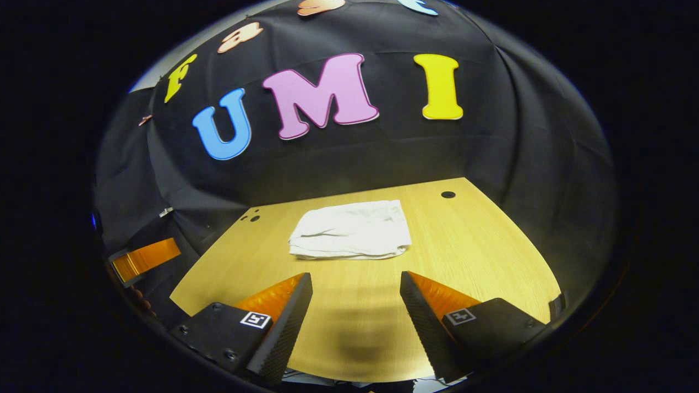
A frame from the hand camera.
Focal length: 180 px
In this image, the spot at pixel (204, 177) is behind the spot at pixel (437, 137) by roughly 14.1 centimeters.
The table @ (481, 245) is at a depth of 33.0 centimeters.
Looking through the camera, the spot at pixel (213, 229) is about 85.6 centimeters away.
